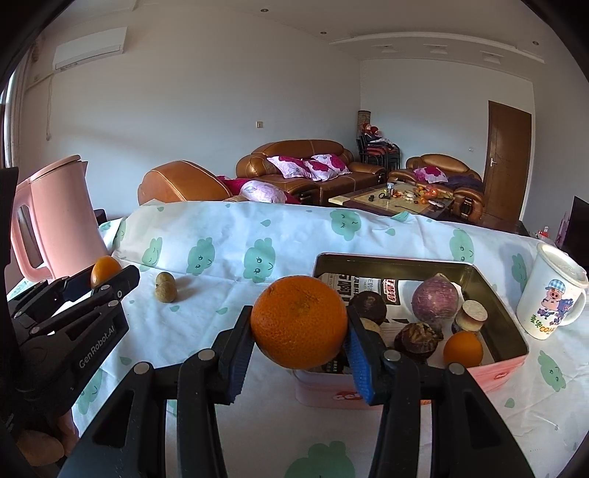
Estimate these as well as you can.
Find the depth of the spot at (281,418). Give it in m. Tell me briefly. The camera is separated from the spot at (281,418) by 0.13 m.
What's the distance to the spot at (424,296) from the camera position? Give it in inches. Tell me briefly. From the lens, the spot at (424,296) is about 7 in away.
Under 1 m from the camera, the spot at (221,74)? no
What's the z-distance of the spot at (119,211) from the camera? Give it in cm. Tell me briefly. The distance from the camera to the spot at (119,211) is 171 cm.
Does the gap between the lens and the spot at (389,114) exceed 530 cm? no
